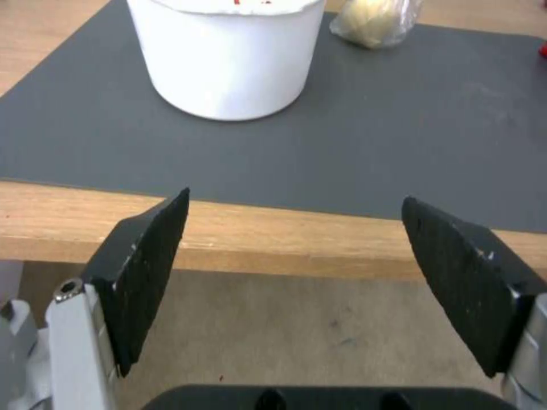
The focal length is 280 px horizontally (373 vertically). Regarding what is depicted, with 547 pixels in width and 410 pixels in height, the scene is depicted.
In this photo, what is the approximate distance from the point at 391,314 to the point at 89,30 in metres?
1.050

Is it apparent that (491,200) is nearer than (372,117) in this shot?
Yes

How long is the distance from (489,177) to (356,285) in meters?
0.844

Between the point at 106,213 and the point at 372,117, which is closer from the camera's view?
the point at 106,213

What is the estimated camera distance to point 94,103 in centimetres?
28.7

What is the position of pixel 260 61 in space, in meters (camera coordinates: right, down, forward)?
(-0.011, -0.100, 0.250)

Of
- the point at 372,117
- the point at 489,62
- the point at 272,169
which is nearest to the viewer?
the point at 272,169

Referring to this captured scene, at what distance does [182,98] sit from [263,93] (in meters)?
0.083

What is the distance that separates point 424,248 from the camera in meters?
0.111

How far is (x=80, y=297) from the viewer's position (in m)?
0.072

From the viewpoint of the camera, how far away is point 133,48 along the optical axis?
36.1 centimetres

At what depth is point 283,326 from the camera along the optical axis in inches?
37.62

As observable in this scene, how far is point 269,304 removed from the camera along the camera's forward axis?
39.44 inches

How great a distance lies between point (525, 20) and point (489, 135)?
0.458 meters

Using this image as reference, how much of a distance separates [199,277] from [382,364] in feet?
2.248

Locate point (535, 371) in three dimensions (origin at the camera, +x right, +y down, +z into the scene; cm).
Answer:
(6.9, 3.2, 7.2)

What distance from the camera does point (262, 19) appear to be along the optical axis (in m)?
0.224

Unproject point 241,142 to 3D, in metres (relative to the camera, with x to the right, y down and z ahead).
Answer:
(-0.031, -0.049, 0.274)

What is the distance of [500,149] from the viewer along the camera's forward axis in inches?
12.05

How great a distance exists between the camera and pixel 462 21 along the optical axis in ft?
1.800

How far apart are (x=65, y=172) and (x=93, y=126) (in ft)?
0.165

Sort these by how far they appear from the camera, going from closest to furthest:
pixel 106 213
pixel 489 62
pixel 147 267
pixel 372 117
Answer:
pixel 147 267, pixel 106 213, pixel 372 117, pixel 489 62

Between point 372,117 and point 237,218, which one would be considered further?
point 372,117
